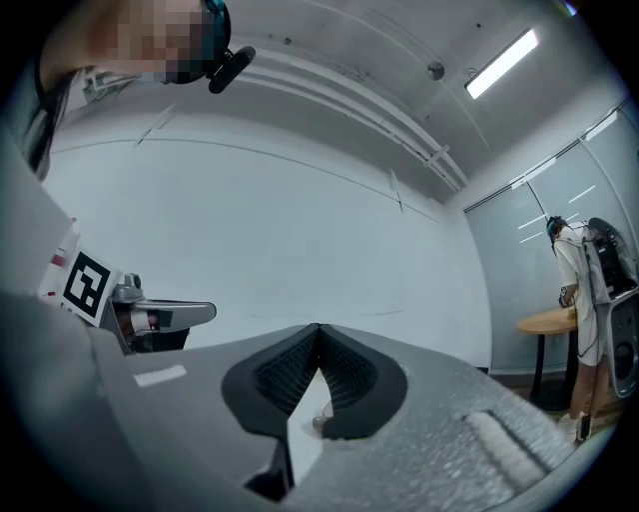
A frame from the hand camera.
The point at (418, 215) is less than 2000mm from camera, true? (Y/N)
Y

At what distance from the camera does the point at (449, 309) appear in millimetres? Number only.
1247

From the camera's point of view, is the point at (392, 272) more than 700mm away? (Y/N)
Y

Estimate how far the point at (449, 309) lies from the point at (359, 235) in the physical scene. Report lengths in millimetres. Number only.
1311

